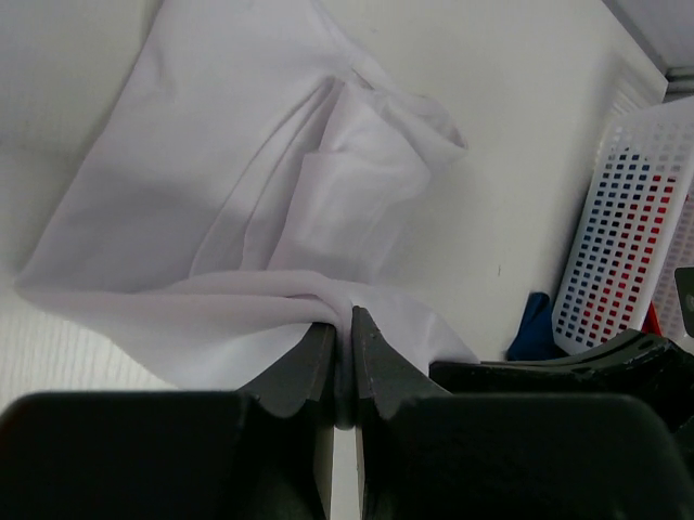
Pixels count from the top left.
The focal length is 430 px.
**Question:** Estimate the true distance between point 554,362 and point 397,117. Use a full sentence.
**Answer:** A straight line from point 554,362 to point 397,117 would be 18.5 cm long.

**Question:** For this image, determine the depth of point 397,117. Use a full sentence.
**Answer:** Point 397,117 is at a depth of 29.0 cm.

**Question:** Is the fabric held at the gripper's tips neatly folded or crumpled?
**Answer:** It is crumpled, with loose folds and creases.

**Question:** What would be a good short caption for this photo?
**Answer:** Gripper pinching a white cloth

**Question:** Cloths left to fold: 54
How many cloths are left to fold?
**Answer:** 54 cloths

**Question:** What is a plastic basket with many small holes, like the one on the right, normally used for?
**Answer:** It is normally used for holding or storing items such as laundry.

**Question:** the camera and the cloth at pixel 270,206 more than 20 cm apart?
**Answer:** Yes.

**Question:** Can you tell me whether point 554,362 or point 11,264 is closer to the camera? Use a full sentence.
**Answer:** Comparing point 554,362 with point 11,264, the nearer to the camera is point 11,264.

